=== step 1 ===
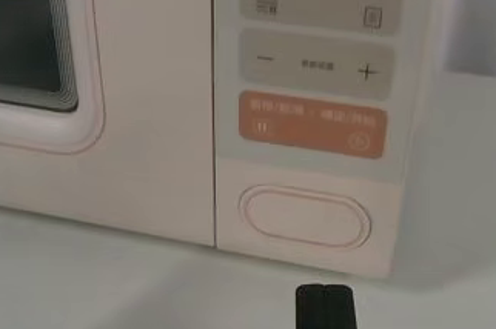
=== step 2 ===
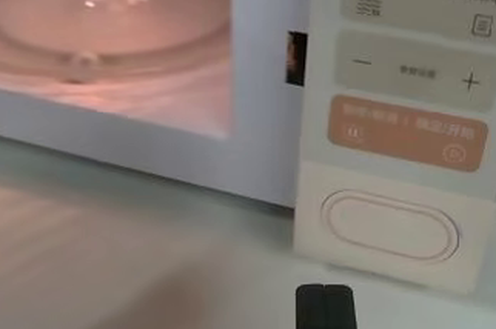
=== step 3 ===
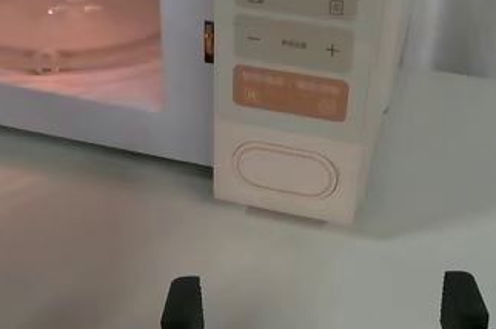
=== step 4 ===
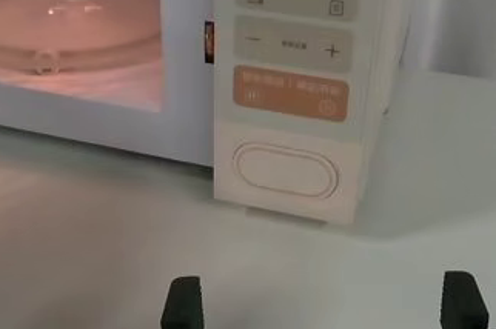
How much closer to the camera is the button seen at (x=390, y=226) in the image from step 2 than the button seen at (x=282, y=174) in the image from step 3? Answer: 2.9 in
